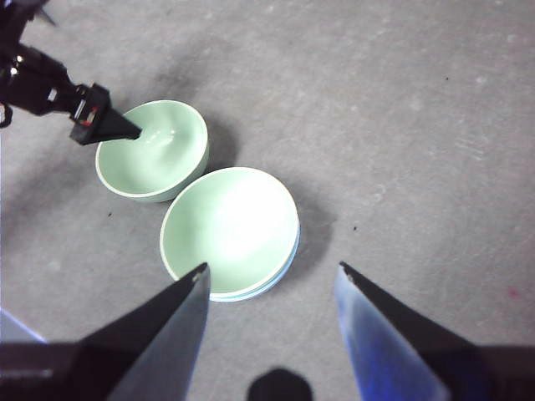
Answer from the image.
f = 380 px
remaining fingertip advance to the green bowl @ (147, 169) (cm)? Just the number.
34.8

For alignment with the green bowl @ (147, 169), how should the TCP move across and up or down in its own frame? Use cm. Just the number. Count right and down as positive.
(-16.1, 6.6)

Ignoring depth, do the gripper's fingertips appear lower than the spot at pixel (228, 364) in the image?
no

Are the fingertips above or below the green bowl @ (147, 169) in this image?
below

